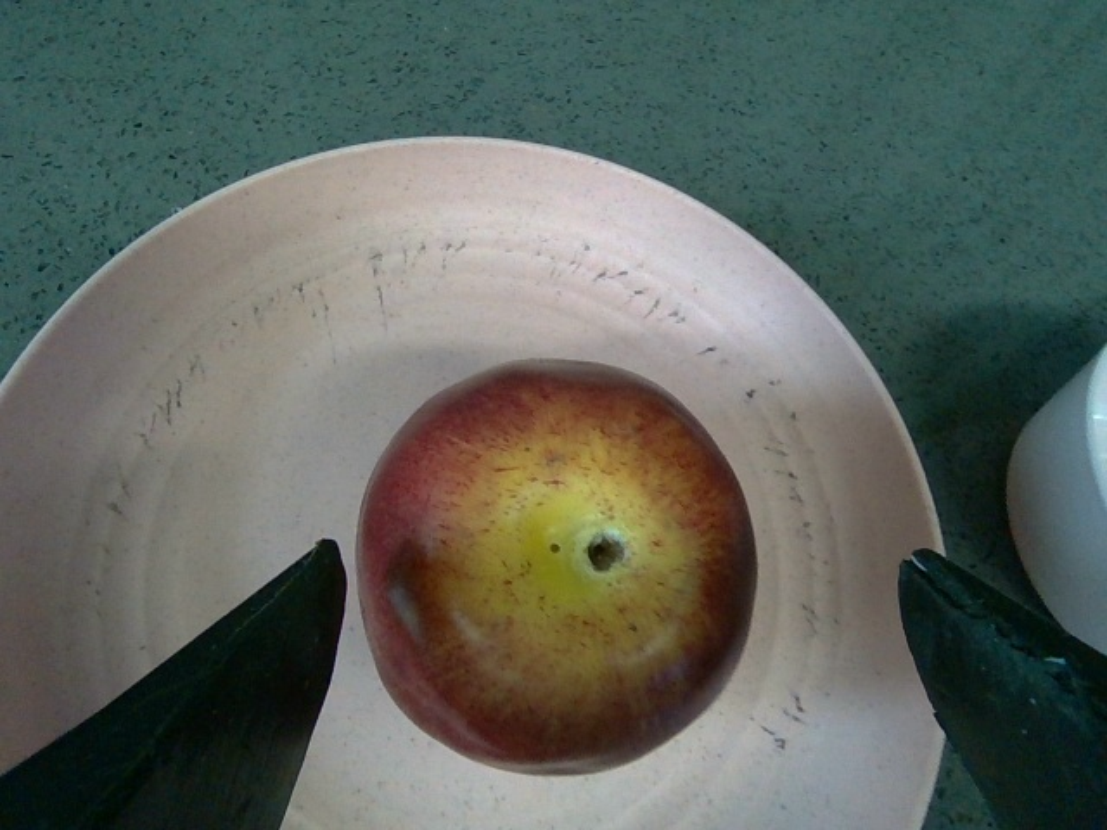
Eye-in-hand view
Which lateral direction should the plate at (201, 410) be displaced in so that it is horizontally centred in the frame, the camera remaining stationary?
right
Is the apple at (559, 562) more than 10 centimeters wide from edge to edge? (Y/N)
N
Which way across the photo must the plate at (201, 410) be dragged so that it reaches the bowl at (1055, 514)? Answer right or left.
right
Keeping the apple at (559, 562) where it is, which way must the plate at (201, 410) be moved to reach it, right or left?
right
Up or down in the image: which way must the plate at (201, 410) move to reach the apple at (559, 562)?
down
